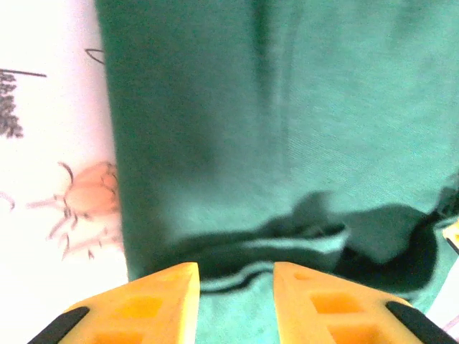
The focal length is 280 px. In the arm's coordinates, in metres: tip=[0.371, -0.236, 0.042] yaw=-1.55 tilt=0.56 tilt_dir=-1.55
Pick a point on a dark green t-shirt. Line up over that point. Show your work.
Dark green t-shirt: pixel (285, 129)
Spot straight below the gripper: (213, 246)
Gap right in the picture ≈ 0.033 m
Gap up in the picture ≈ 0.041 m
Picture right, in the arm's axes = (cos(yaw), sin(yaw)) = (cos(-1.55), sin(-1.55)) = (0.021, -1.000)
Picture up, in the arm's axes = (-sin(yaw), cos(yaw)) = (1.000, 0.021)
Move = gap right · picture right + gap up · picture up = 0.033 · (0.021, -1.000) + 0.041 · (1.000, 0.021) = (0.042, -0.032) m
New position = tip + move = (0.371, -0.236) + (0.042, -0.032) = (0.413, -0.268) m
Distance to move = √(0.042² + (-0.032)²) = 0.053 m
Lined up to begin with (within 0.02 m)? 0.053 ≥ 0.02, so no
